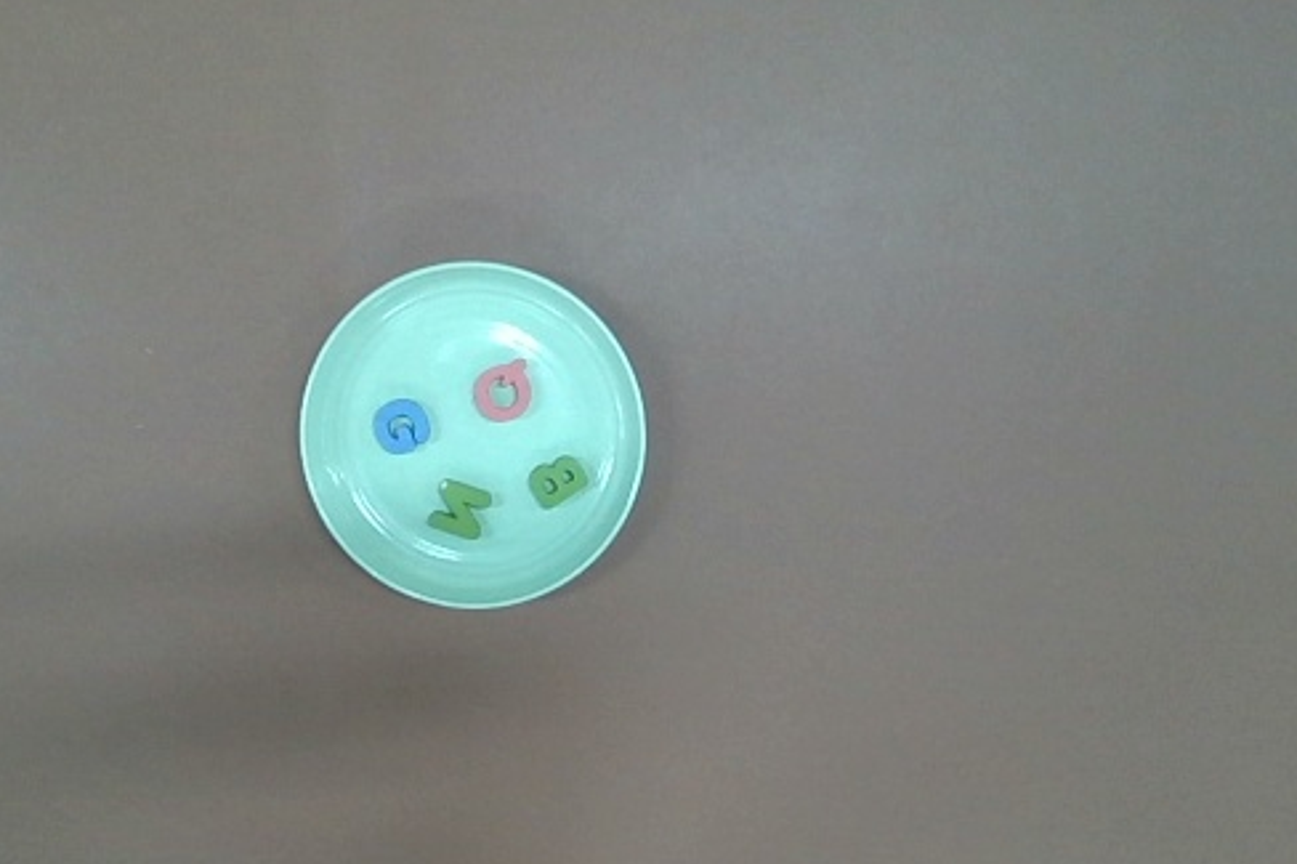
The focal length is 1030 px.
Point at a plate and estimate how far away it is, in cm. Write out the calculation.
Position in the image: (469, 405)
Opposite edges: (473, 261), (473, 607)
Size in the image = 607 - 261 = 346 px
True size ≈ 19.9 cm
Distance = focal length · true size / size in the image = 1030 · 19.9 / 346 = 59.2 cm
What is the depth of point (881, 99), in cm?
56.9
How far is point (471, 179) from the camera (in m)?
0.585
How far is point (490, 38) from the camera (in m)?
0.570
